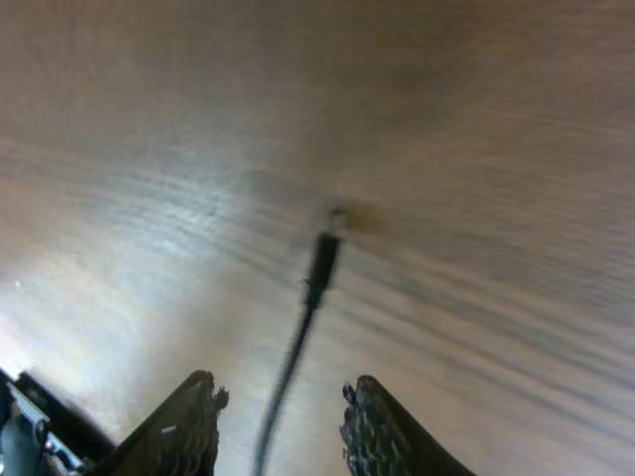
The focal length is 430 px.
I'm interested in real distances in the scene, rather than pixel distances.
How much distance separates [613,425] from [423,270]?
67 millimetres

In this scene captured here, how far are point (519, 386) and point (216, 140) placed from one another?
134 mm

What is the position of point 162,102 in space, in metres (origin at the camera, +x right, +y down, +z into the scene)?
(-0.063, -0.055, 0.169)

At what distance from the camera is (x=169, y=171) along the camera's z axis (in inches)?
7.29

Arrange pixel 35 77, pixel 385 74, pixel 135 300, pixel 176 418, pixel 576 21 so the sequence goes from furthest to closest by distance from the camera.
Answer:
pixel 135 300
pixel 35 77
pixel 385 74
pixel 576 21
pixel 176 418

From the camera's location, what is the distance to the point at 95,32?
17.2 centimetres

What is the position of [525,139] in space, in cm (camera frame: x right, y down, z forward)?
(5.0, -2.4, 10.7)

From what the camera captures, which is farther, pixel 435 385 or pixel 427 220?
pixel 435 385

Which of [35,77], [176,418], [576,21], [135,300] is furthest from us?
[135,300]

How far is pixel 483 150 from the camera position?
4.46 inches

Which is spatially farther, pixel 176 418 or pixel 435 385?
pixel 435 385

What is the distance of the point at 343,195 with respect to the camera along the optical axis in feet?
0.466

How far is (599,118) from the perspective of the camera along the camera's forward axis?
98mm

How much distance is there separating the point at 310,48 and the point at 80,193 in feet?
0.582

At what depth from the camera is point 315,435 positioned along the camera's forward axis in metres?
0.212

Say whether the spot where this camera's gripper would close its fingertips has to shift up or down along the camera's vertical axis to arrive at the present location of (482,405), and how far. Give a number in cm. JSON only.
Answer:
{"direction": "down", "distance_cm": 2.2}

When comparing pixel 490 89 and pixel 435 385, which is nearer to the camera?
pixel 490 89

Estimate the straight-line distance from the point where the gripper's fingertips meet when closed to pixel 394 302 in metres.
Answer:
0.066

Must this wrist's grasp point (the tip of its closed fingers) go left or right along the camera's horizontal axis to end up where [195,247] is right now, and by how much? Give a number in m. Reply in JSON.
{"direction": "left", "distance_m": 0.051}

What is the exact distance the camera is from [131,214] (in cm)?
21.7

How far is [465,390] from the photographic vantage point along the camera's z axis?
0.150 meters

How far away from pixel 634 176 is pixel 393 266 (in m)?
0.067

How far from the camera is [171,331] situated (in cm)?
24.8

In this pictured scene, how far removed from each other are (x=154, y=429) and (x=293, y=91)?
0.105 metres

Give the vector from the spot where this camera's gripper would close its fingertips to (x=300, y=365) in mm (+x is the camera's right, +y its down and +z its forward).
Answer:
(-1, 23, 99)

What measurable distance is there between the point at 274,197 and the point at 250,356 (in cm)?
9.3

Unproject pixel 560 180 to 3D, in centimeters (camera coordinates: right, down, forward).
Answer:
(5.8, -1.4, 10.7)
